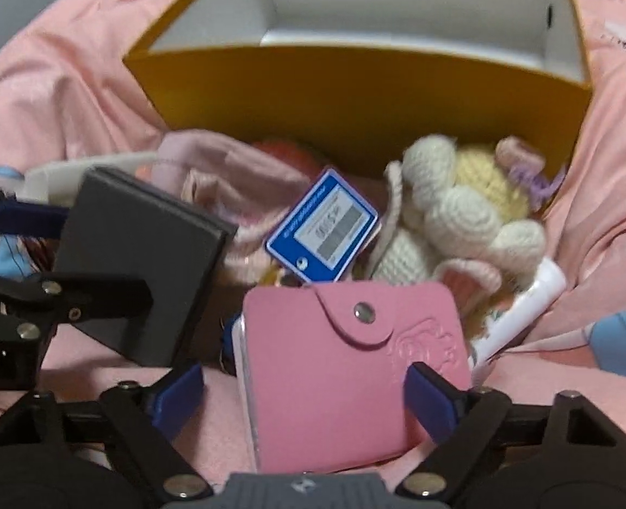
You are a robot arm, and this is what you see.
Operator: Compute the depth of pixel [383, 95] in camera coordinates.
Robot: 0.21 meters.
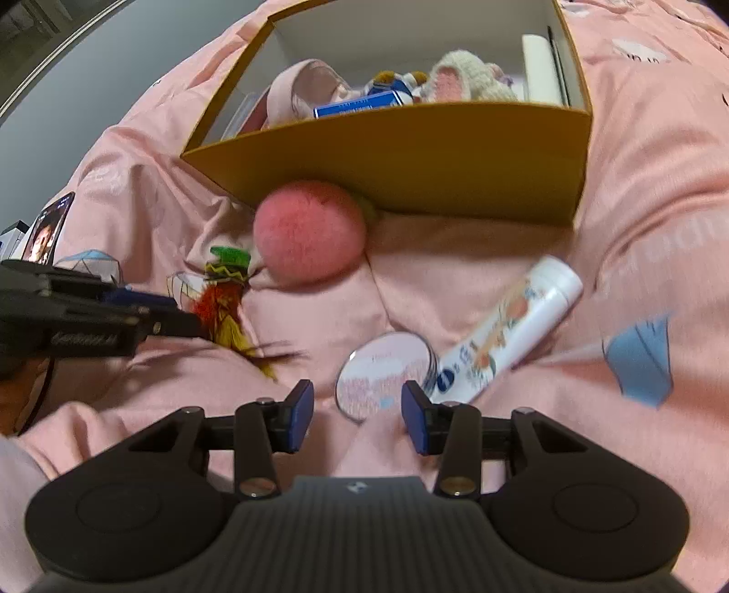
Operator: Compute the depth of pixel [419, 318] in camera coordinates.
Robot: 0.23 meters.
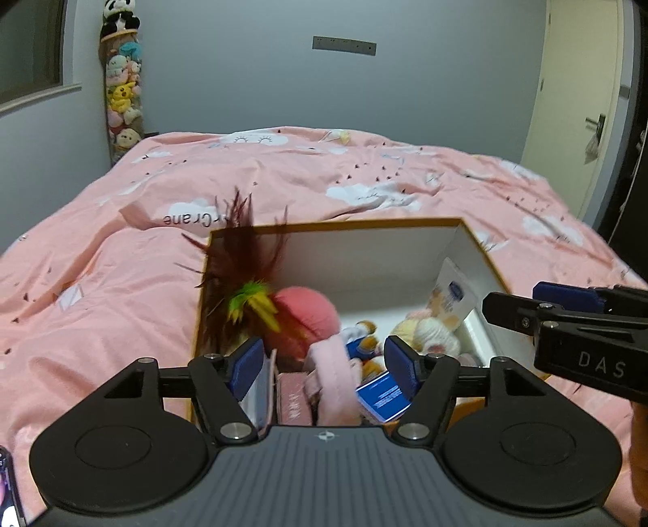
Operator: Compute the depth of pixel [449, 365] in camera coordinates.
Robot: 0.09 meters.
